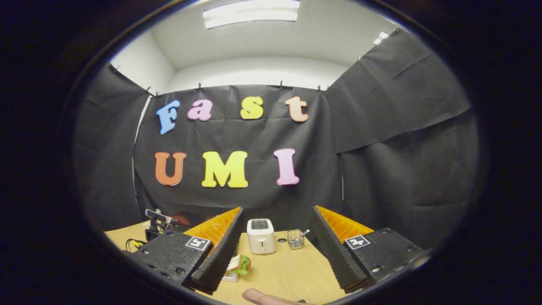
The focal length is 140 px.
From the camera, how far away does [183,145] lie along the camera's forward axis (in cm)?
92.1

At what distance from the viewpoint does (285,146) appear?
3.455ft

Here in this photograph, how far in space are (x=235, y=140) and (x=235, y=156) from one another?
145 mm

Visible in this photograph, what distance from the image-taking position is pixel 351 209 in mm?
808

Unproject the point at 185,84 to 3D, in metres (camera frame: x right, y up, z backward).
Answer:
(-0.919, 0.845, -1.027)

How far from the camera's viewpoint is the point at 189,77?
1.09 meters

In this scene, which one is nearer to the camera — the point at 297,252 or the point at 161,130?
the point at 297,252

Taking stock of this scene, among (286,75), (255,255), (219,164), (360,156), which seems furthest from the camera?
(286,75)

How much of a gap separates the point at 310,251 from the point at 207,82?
1776mm

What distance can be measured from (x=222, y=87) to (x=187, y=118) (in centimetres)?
47.0

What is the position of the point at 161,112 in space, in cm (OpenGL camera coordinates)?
(-100.6, 44.6, -85.7)

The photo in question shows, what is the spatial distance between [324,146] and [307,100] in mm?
518

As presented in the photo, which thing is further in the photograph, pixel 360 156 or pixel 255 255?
pixel 360 156

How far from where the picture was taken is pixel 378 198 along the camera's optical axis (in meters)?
0.58

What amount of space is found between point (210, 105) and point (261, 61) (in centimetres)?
103.0

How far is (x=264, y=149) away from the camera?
1.04 metres

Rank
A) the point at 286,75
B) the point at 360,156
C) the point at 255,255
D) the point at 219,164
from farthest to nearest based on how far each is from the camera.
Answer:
the point at 286,75
the point at 219,164
the point at 360,156
the point at 255,255

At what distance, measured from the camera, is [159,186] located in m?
0.75

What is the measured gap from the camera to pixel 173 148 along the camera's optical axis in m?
0.88

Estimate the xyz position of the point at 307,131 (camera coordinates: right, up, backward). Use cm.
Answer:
(28.3, 22.3, -106.0)

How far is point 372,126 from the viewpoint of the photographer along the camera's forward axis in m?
0.65

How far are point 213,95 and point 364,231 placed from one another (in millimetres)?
1355

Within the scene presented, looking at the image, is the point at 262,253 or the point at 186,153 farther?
the point at 186,153
